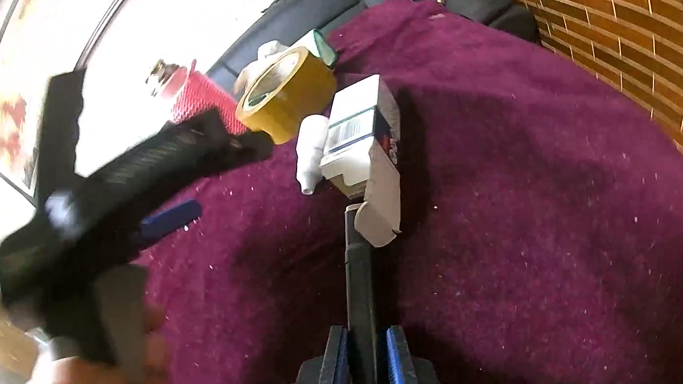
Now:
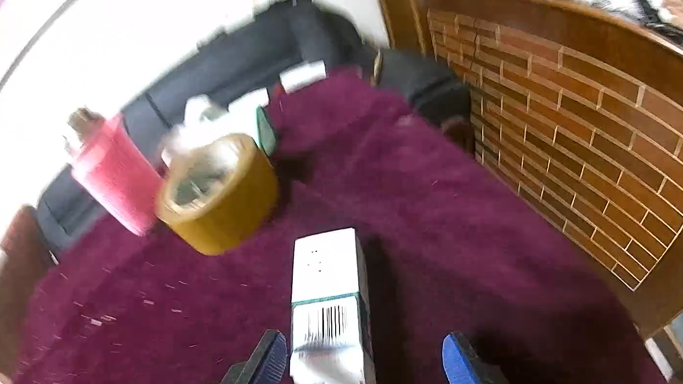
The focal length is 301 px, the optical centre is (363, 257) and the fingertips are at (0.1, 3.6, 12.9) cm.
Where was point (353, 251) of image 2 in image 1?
[373, 85]
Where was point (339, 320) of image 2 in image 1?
[356, 126]
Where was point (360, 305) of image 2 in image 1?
[377, 115]
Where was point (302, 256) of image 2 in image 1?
[338, 100]
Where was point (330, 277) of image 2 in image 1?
[356, 103]
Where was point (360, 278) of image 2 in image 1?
[381, 101]
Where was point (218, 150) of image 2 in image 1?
[282, 64]
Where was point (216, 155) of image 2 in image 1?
[280, 68]
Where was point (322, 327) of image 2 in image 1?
[346, 135]
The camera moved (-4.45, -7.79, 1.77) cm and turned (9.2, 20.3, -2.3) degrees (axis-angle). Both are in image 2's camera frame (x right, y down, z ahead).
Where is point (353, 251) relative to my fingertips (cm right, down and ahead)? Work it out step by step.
In image 1: (373, 85)
Lens distortion: too large to triangulate
Depth by eye ~ 15.7 cm
Right of the camera = (x - centre x) * depth / focal length = (353 - 363) * 15.7 / 301 = -0.5 cm
Down from the camera = (y - centre y) * depth / focal length = (251 - 257) * 15.7 / 301 = -0.3 cm
Offset = (right, down, depth) - fingertips = (-0.5, -0.3, 15.7) - (0.1, 3.6, 12.9) = (-0.6, -3.9, 2.8) cm
Between the fingers? no
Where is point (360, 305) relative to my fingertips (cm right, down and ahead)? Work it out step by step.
In image 1: (377, 115)
Lens distortion: too large to triangulate
Depth by eye ~ 14.1 cm
Right of the camera = (x - centre x) * depth / focal length = (360 - 363) * 14.1 / 301 = -0.1 cm
Down from the camera = (y - centre y) * depth / focal length = (305 - 257) * 14.1 / 301 = 2.2 cm
Offset = (right, down, depth) - fingertips = (-0.1, 2.2, 14.1) - (0.1, 3.6, 12.9) = (-0.2, -1.4, 1.2) cm
Between the fingers? maybe
